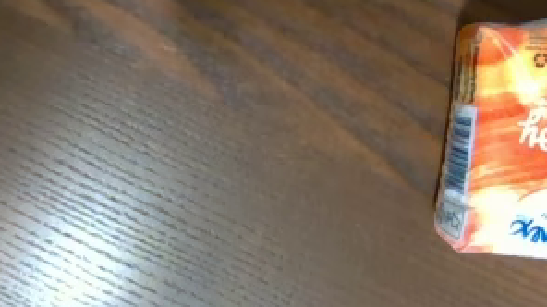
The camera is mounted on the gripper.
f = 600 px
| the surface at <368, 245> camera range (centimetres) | 23.5 |
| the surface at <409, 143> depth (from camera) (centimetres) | 22.9 |
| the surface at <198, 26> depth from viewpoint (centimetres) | 21.4 |
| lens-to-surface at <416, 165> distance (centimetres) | 23.1 |
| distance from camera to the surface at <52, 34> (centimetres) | 21.0 |
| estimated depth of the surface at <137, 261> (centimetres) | 22.9 |
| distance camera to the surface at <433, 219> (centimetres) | 23.5 |
